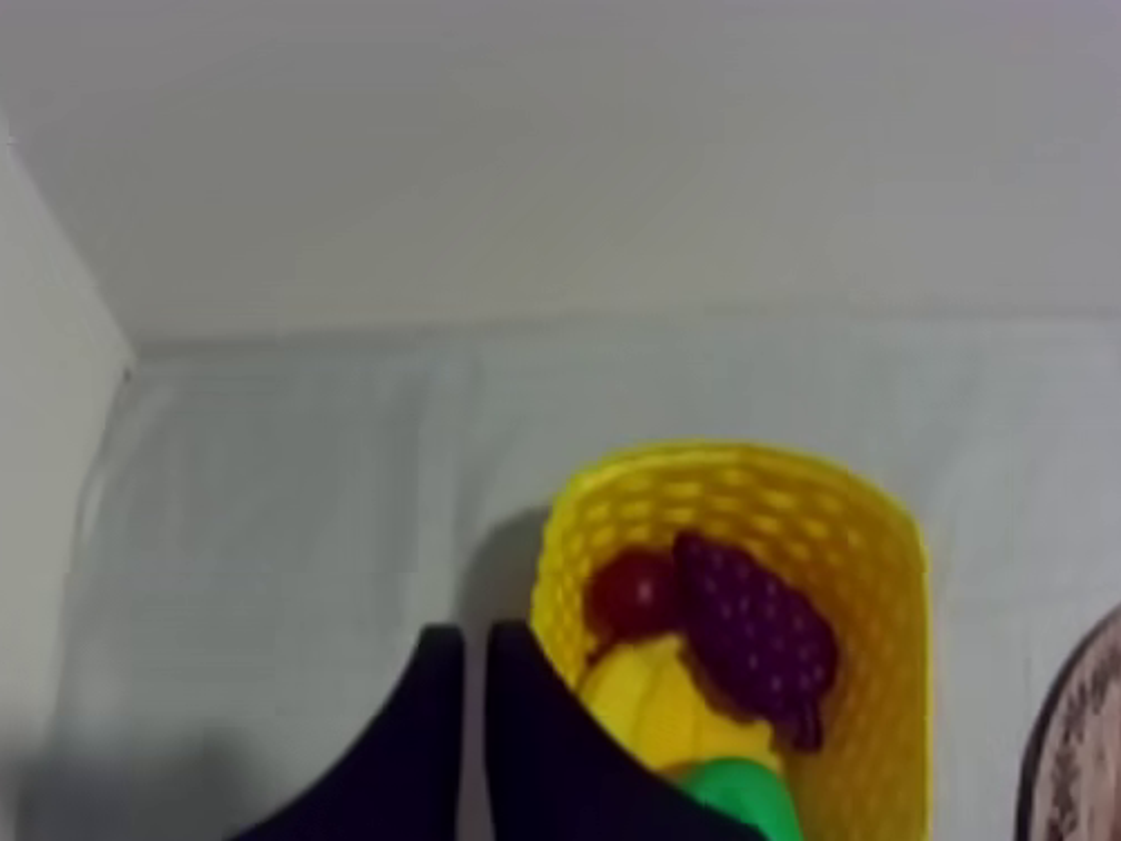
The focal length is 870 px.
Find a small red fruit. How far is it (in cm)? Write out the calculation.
Position in the image: (634, 584)
Edge pixels: (587, 594), (676, 594)
Span in pixels = 676 − 587 = 89 px
Physical span ≈ 5.0 cm
Distance = focal length × physical span ÷ span in pixels = 870 × 5.0 ÷ 89 = 48.9 cm
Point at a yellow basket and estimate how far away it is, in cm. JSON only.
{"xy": [770, 499], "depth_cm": 44.5}
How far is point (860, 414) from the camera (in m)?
0.546
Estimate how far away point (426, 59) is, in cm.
45.8
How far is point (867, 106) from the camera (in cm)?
45.7
